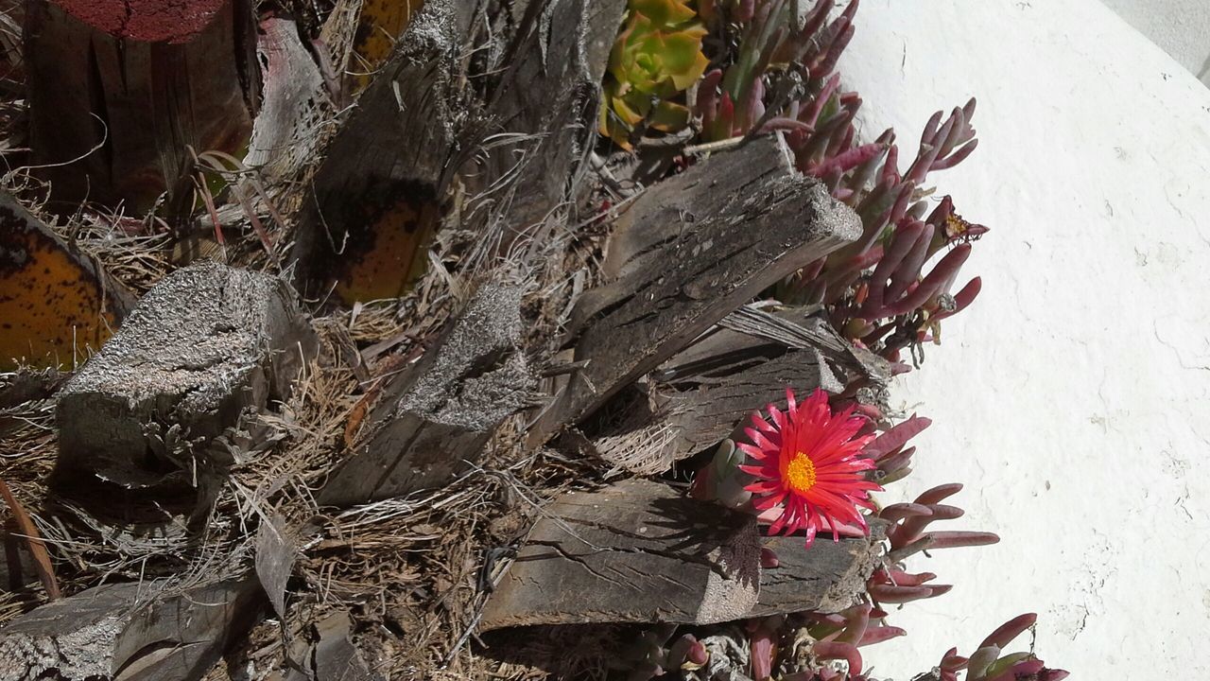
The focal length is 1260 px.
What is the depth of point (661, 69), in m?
0.643
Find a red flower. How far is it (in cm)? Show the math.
Location: (809, 466)
Opposite edges: (786, 392), (838, 539)
Span in pixels = sqrt((838 - 786)^2 + (539 - 392)^2) = 156 px
Actual span: about 6.0 cm
Distance from the camera = focal length * actual span / span in pixels = 1260 * 6.0 / 156 = 48.5 cm
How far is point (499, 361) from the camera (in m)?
0.435
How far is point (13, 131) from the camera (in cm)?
47.8
